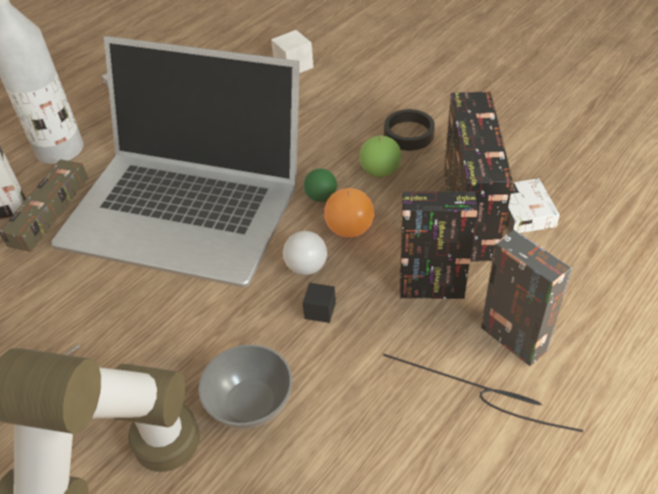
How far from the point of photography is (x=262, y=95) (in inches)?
46.39

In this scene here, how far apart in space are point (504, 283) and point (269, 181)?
1.587ft

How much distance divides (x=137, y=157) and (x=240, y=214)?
0.826 ft

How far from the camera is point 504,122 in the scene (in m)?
1.343

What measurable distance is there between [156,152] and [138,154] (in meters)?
0.037

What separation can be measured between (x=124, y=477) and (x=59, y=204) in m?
0.522

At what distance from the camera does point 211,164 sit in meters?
1.265

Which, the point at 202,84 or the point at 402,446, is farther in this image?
the point at 202,84

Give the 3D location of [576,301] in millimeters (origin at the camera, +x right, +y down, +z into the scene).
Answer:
(361, 79, 1052)

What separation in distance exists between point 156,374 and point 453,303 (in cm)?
45.1

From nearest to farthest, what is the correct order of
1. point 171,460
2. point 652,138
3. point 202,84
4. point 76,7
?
point 171,460
point 202,84
point 652,138
point 76,7

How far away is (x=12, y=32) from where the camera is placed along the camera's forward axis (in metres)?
1.148

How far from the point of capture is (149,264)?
1.130 meters

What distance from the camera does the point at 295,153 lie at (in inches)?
47.59

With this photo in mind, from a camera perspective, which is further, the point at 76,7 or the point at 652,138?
the point at 76,7

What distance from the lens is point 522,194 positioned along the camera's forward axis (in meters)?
1.169

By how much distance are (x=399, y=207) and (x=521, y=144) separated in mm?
273

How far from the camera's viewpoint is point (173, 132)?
1.259 m

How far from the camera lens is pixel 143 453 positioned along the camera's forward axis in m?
0.885

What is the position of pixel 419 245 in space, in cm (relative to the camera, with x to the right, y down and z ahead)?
(12.4, -0.2, 98.5)

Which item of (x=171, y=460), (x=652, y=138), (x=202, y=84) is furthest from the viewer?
(x=652, y=138)

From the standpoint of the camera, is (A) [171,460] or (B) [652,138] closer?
(A) [171,460]

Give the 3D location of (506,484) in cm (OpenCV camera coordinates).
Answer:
(21.5, 28.7, 87.0)
